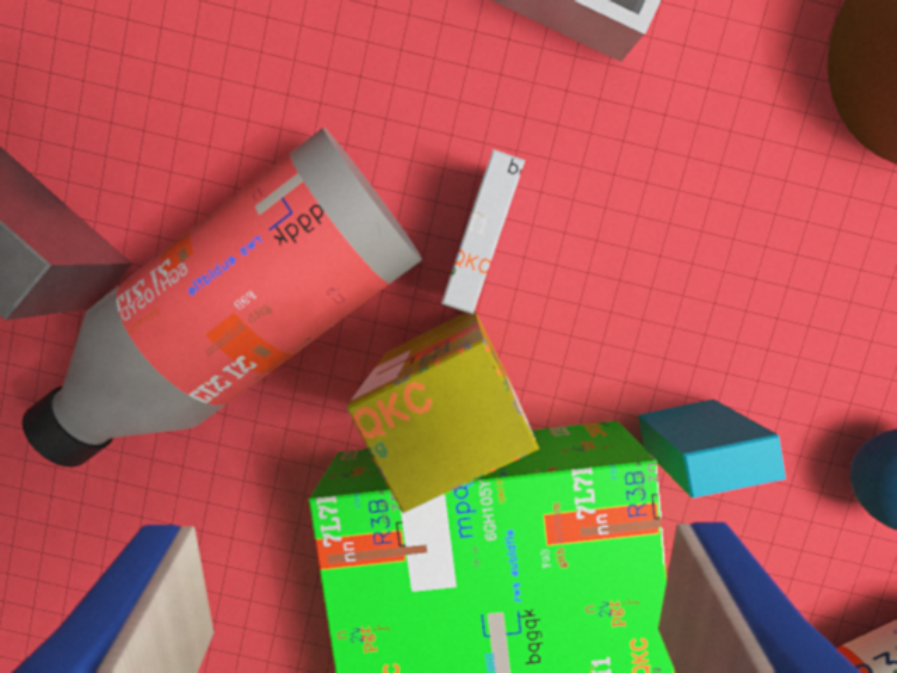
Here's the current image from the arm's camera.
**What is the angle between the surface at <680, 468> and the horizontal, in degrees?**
89

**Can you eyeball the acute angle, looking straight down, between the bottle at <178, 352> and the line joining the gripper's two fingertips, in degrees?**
36

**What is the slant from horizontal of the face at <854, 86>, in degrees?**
90

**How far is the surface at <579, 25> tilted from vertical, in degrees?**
0

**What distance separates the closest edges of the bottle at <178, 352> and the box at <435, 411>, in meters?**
0.022

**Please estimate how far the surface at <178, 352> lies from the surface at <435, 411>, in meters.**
0.099

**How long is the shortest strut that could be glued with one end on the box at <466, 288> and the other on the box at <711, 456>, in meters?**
0.088

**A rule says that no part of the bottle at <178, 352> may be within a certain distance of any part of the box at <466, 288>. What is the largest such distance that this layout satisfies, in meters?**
0.012

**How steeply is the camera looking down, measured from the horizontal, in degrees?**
83

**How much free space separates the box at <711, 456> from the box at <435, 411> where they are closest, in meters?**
0.059

